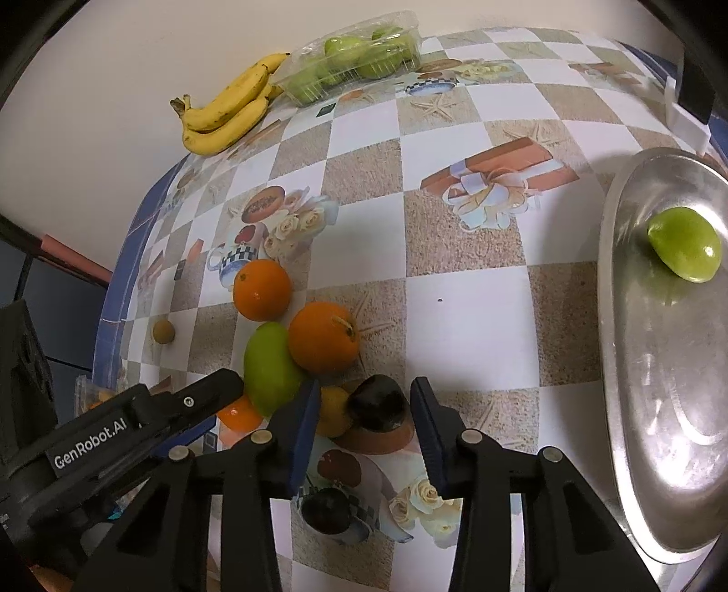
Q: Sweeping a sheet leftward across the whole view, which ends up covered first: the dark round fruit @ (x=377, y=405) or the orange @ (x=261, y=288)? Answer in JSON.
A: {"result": "the dark round fruit"}
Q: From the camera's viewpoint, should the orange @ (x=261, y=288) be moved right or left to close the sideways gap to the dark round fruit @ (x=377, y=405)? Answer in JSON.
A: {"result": "right"}
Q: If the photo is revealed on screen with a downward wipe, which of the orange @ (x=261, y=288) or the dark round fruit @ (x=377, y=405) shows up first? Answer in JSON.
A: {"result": "the orange"}
